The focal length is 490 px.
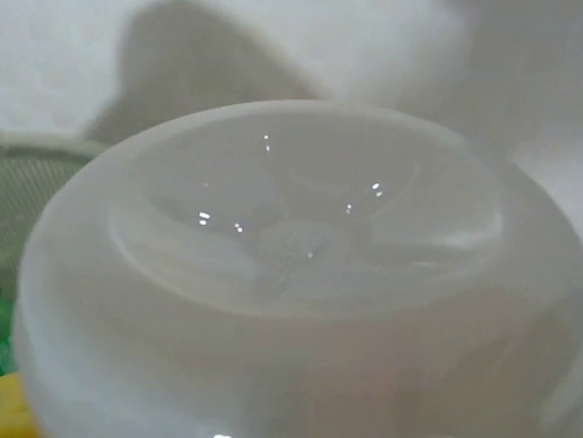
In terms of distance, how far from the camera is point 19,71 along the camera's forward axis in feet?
1.471

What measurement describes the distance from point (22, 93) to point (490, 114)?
0.446 meters

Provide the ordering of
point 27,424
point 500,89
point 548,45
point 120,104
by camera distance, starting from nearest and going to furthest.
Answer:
point 27,424 → point 548,45 → point 500,89 → point 120,104

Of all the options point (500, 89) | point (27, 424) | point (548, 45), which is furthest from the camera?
point (500, 89)

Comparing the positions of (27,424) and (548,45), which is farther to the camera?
(548,45)

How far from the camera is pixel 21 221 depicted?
0.302 meters

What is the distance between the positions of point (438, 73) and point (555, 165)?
0.531ft

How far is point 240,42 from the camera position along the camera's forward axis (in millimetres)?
409

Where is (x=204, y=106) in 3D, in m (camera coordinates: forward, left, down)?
(0.458, 0.083, -0.108)

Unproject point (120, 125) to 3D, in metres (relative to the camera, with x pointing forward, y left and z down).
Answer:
(0.483, 0.171, -0.094)

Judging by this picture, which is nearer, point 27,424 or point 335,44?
point 27,424

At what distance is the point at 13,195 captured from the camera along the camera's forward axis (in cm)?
27.3

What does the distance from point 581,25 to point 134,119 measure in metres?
0.400

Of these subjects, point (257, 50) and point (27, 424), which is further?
point (257, 50)

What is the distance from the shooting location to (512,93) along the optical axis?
1.371 ft

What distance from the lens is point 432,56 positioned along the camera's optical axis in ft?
1.315

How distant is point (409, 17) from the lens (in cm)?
37.9

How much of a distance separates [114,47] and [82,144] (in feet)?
0.606

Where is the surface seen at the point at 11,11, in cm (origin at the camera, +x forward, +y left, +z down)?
(40.6, 24.0, -17.8)

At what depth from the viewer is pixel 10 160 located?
9.73 inches

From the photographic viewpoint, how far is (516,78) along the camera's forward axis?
40.7 cm

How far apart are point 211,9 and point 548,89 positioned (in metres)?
0.295
